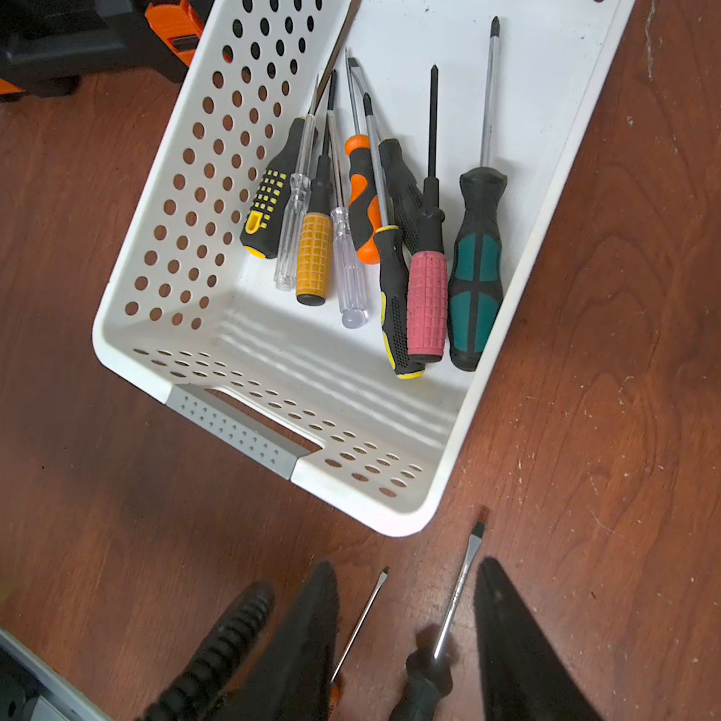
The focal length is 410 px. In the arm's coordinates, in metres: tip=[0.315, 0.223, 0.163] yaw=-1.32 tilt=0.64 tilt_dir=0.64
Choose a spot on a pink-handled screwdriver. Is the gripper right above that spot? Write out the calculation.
Pink-handled screwdriver: pixel (426, 268)
Going straight down, the gripper lands at: (474, 472)
Offset right in the image ≈ -0.019 m
Offset up in the image ≈ 0.106 m
Image right, in the arm's axes = (cos(yaw), sin(yaw)) = (cos(-1.32), sin(-1.32)) = (0.248, -0.969)
Image up, in the arm's axes = (-sin(yaw), cos(yaw)) = (0.969, 0.248)
Move = offset right * image right + offset up * image up = -0.019 * (0.248, -0.969) + 0.106 * (0.969, 0.248) = (0.098, 0.045) m
Goal = tip + move = (0.315, 0.223) + (0.098, 0.045) = (0.413, 0.268) m
Distance to move = sqrt(0.098^2 + 0.045^2) = 0.108 m
Lined up (within 0.02 m)? 0.108 >= 0.02, so no
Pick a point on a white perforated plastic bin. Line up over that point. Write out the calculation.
White perforated plastic bin: pixel (198, 326)
Going straight down, the gripper lands at: (474, 472)
Offset right in the image ≈ -0.189 m
Offset up in the image ≈ 0.090 m
Image right, in the arm's axes = (cos(yaw), sin(yaw)) = (cos(-1.32), sin(-1.32)) = (0.248, -0.969)
Image up, in the arm's axes = (-sin(yaw), cos(yaw)) = (0.969, 0.248)
Move = offset right * image right + offset up * image up = -0.189 * (0.248, -0.969) + 0.090 * (0.969, 0.248) = (0.040, 0.205) m
Goal = tip + move = (0.315, 0.223) + (0.040, 0.205) = (0.355, 0.428) m
Distance to move = sqrt(0.040^2 + 0.205^2) = 0.209 m
Lined up before moving (within 0.02 m)? 0.209 >= 0.02, so no
